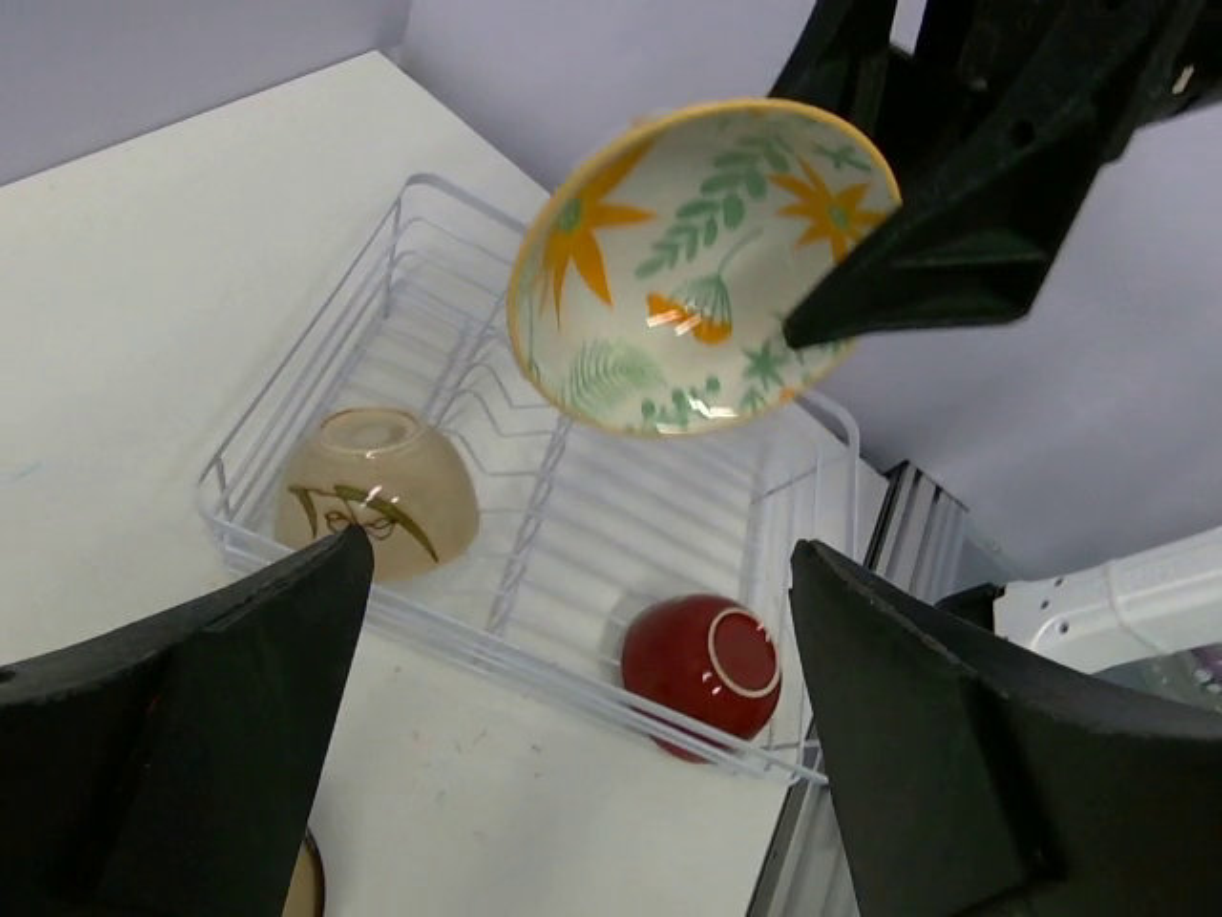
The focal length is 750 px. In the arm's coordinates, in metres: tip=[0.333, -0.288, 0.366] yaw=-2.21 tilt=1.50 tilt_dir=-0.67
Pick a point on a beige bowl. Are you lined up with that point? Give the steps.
Beige bowl: pixel (375, 469)
Where the gripper would land, going straight down: (322, 824)
Offset right in the image ≈ -0.025 m (as if seen from straight overhead; perspective puts the point's pixel right of the landing spot)
Offset up in the image ≈ 0.149 m
Image right, in the arm's axes = (cos(yaw), sin(yaw)) = (cos(-2.21), sin(-2.21)) = (-0.597, -0.803)
Image up, in the arm's axes = (-sin(yaw), cos(yaw)) = (0.803, -0.597)
Move = offset right × image right + offset up × image up = -0.025 × (-0.597, -0.803) + 0.149 × (0.803, -0.597) = (0.135, -0.069) m
Goal = tip + move = (0.333, -0.288) + (0.135, -0.069) = (0.468, -0.357) m
Distance to move = √(0.135² + (-0.069)²) = 0.152 m
Lined up (within 0.02 m)? 0.152 ≥ 0.02, so no
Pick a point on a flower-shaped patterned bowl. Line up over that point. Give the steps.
Flower-shaped patterned bowl: pixel (663, 266)
Where the gripper would land, going straight down: (322, 824)
Offset right in the image ≈ 0.037 m
Offset up in the image ≈ 0.131 m
Image right, in the arm's axes = (cos(yaw), sin(yaw)) = (cos(-2.21), sin(-2.21)) = (-0.597, -0.803)
Image up, in the arm's axes = (-sin(yaw), cos(yaw)) = (0.803, -0.597)
Move = offset right × image right + offset up × image up = 0.037 × (-0.597, -0.803) + 0.131 × (0.803, -0.597) = (0.083, -0.108) m
Goal = tip + move = (0.333, -0.288) + (0.083, -0.108) = (0.416, -0.396) m
Distance to move = √(0.083² + (-0.108)²) = 0.136 m
Lined up before moving (within 0.02 m)? 0.136 ≥ 0.02, so no
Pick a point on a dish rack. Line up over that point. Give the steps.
Dish rack: pixel (600, 526)
Where the gripper would land, going straight down: (322, 824)
Offset right in the image ≈ 0.162 m
Offset up in the image ≈ 0.230 m
Image right, in the arm's axes = (cos(yaw), sin(yaw)) = (cos(-2.21), sin(-2.21)) = (-0.597, -0.803)
Image up, in the arm's axes = (-sin(yaw), cos(yaw)) = (0.803, -0.597)
Move = offset right × image right + offset up × image up = 0.162 × (-0.597, -0.803) + 0.230 × (0.803, -0.597) = (0.088, -0.267) m
Goal = tip + move = (0.333, -0.288) + (0.088, -0.267) = (0.421, -0.555) m
Distance to move = √(0.088² + (-0.267)²) = 0.281 m
Lined up before moving (within 0.02 m)? 0.281 ≥ 0.02, so no
